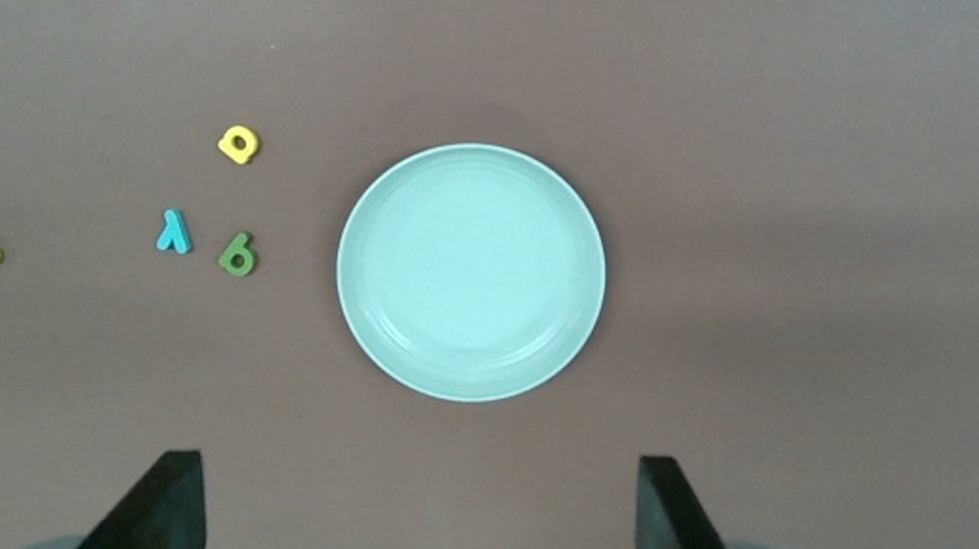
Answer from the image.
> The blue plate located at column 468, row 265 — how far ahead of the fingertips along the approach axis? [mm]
401
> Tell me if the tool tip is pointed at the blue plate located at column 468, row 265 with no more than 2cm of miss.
no
